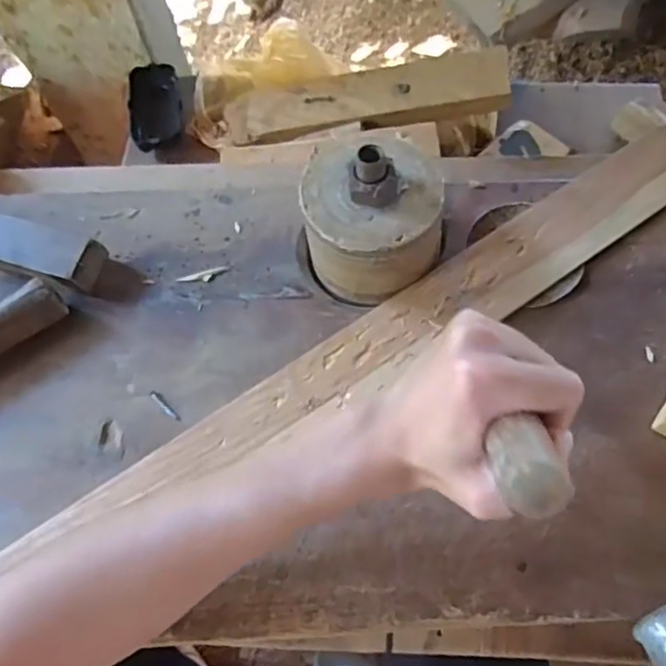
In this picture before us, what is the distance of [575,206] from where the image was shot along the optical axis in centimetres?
48.6

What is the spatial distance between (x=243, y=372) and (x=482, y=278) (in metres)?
0.192

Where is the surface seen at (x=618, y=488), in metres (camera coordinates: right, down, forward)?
(0.189, 0.103, 0.394)

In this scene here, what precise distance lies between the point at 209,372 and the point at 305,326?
0.259 feet

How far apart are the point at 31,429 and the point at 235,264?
0.191 m

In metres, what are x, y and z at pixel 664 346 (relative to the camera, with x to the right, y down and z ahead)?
(0.243, 0.010, 0.436)

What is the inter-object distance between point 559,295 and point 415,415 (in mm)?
211

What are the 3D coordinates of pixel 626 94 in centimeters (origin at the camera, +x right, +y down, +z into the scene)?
(33.1, -26.9, 68.1)

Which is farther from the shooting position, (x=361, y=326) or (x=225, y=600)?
(x=361, y=326)

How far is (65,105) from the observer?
0.788m

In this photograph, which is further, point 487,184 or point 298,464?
point 487,184

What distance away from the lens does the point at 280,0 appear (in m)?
2.185

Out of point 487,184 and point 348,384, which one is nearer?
point 348,384

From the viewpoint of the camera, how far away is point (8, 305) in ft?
1.519

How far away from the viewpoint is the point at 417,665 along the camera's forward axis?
0.572 meters

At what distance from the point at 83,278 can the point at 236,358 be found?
13.0 cm

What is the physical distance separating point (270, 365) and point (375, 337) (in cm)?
8.0

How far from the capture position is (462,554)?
1.286 feet

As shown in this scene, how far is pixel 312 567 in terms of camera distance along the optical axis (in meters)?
0.398

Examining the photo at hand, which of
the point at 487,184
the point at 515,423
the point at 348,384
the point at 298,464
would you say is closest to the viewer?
the point at 515,423

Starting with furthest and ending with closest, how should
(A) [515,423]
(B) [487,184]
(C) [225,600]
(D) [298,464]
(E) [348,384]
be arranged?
(B) [487,184], (E) [348,384], (C) [225,600], (D) [298,464], (A) [515,423]

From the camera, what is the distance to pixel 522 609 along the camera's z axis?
373 millimetres

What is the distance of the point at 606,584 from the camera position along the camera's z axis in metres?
0.375
